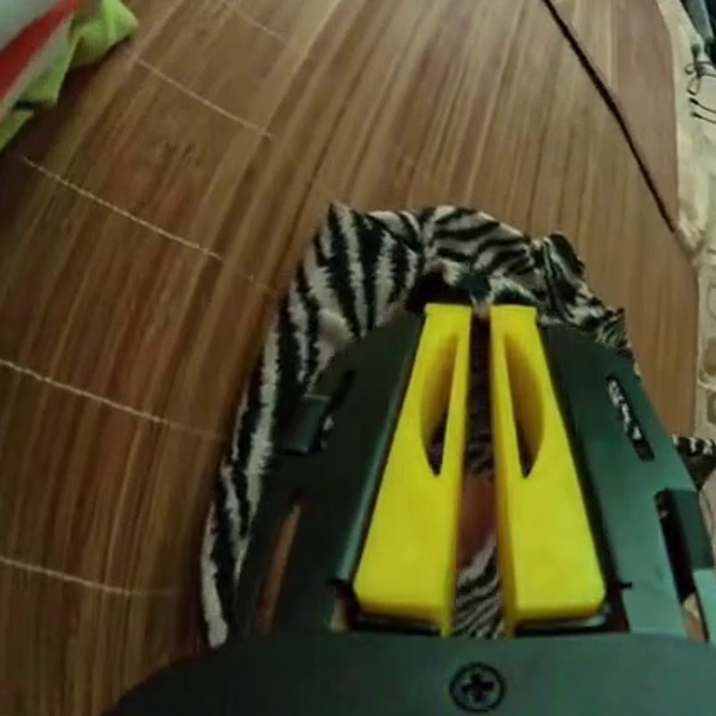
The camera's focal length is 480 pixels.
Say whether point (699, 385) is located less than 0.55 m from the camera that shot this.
No
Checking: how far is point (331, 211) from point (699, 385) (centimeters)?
Around 106.2 cm
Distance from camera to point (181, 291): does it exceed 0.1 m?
Yes
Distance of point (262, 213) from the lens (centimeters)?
Around 24.0 cm
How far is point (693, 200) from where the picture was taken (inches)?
Around 36.4 in
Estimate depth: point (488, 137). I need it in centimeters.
Around 36.9 cm
